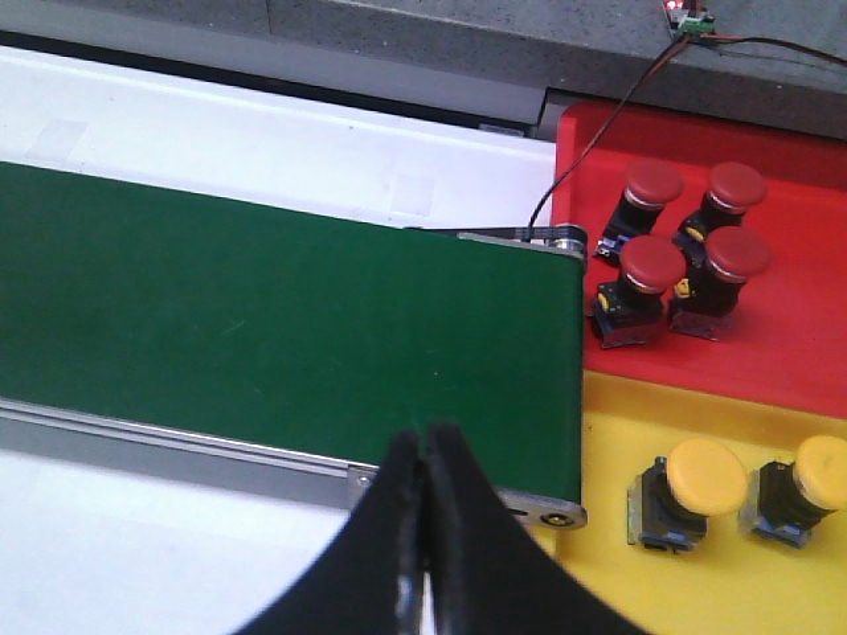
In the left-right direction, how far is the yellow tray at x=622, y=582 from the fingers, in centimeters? Probably 10.3 centimeters to the right.
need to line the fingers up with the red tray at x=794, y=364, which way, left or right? It's right for the red tray at x=794, y=364.
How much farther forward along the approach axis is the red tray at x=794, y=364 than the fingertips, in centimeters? About 29.5 centimeters along the axis.
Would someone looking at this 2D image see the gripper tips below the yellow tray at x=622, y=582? No.
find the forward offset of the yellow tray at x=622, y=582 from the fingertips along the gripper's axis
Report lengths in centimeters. Approximately 17.5 centimeters.
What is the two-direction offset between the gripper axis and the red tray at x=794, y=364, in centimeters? The gripper should go 24.2 centimeters to the right and 11.9 centimeters down.
